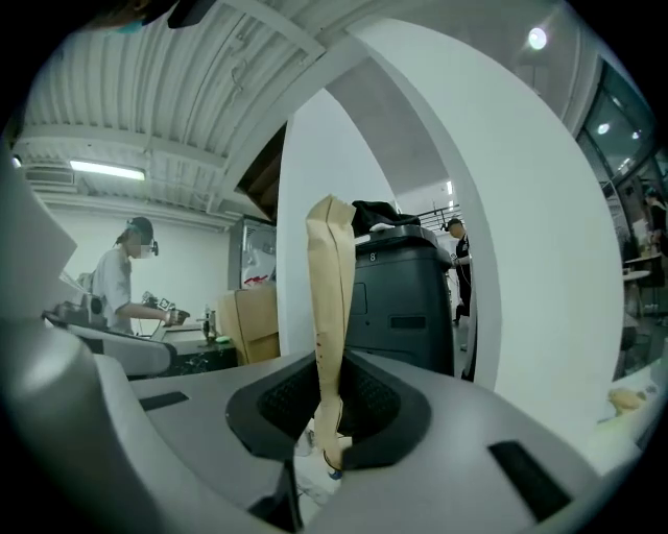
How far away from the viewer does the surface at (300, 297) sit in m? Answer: Maybe 0.83 m.
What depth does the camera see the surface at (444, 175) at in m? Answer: It's roughly 4.42 m from the lens.
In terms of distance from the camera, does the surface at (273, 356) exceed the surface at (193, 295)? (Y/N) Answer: N
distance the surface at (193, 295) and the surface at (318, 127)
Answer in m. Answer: Approximately 3.04 m.
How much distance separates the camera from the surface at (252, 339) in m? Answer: Around 0.70 m.
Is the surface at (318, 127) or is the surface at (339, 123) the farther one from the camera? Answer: I'd go with the surface at (339, 123).
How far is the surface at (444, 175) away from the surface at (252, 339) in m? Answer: Roughly 6.73 m in a straight line.
